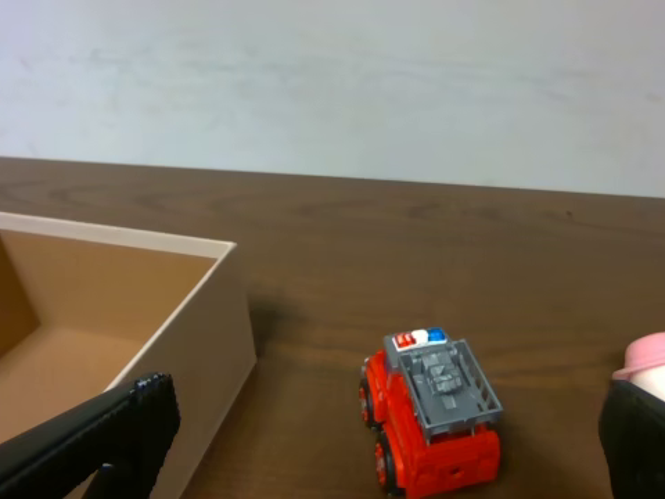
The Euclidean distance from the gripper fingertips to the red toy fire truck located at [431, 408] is fourteen centimetres.
